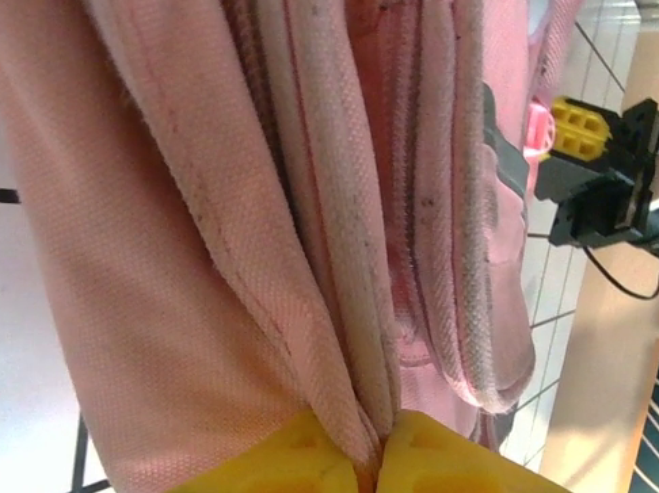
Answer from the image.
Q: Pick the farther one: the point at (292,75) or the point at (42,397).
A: the point at (42,397)
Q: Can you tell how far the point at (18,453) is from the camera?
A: 165 millimetres
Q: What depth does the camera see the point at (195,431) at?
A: 104 millimetres
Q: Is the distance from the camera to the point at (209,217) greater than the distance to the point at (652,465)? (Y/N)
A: N
